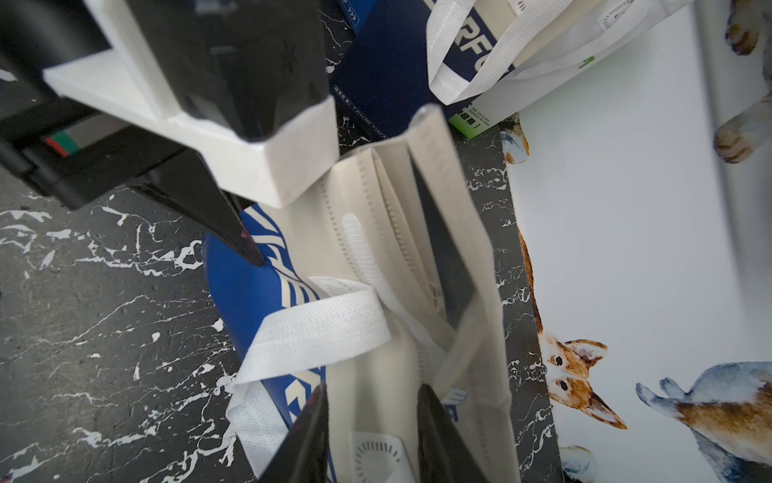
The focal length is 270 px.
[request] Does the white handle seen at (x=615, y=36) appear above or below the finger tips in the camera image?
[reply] above
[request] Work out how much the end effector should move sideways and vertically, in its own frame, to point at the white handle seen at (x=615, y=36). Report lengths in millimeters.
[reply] 238 millimeters to the right, 142 millimeters up
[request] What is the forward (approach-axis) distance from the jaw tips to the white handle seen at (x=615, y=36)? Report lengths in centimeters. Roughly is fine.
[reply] about 27 centimeters
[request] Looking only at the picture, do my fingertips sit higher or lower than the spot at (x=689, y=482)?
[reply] higher
